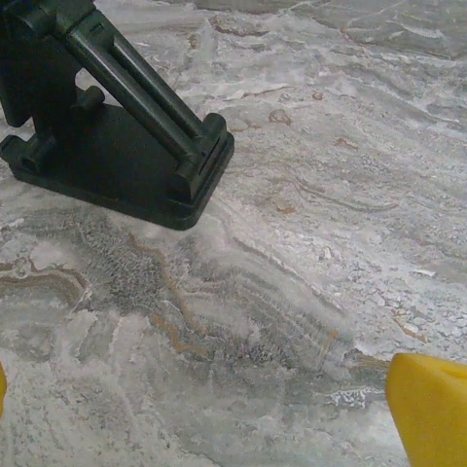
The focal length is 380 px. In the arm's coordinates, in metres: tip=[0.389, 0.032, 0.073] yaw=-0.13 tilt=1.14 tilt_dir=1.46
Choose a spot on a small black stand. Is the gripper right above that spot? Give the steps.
Small black stand: pixel (106, 127)
Spot straight below the gripper: (199, 430)
Error right in the picture: about -0.052 m
Error up in the picture: about 0.158 m
Picture right, in the arm's axes = (cos(yaw), sin(yaw)) = (cos(-0.13), sin(-0.13)) = (0.992, -0.130)
Picture up, in the arm's axes = (-sin(yaw), cos(yaw)) = (0.130, 0.992)
Move = error right * picture right + error up * picture up = -0.052 * (0.992, -0.130) + 0.158 * (0.130, 0.992) = (-0.031, 0.163) m
Target = tip + move = (0.389, 0.032) + (-0.031, 0.163) = (0.358, 0.195) m
Distance to move = sqrt((-0.031)^2 + 0.163^2) = 0.166 m
Lined up (within 0.02 m)? 0.166 >= 0.02, so no
